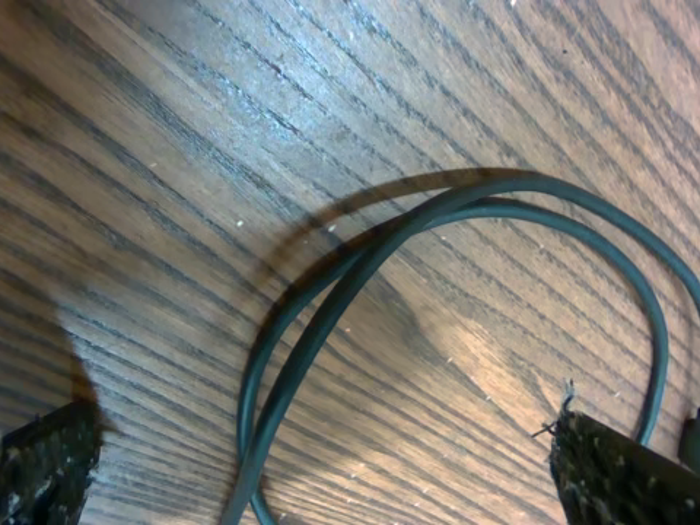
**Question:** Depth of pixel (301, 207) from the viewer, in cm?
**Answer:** Pixel (301, 207) sits about 9.5 cm away.

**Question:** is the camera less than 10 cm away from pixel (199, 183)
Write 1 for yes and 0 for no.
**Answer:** 1

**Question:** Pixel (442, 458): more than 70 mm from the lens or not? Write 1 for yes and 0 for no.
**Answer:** 1

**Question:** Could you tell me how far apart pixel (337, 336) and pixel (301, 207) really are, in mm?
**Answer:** roughly 33 mm

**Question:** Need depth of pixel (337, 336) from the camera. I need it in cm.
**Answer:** It's roughly 11.1 cm from the lens.

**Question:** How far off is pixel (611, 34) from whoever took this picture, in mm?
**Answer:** 110 mm, roughly.

